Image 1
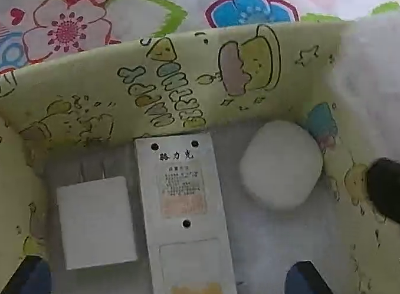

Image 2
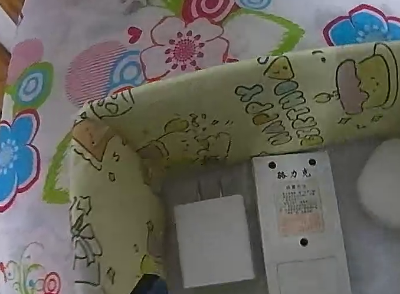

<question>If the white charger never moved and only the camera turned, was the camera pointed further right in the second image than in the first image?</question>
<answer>No</answer>
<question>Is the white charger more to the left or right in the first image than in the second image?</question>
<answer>Left</answer>
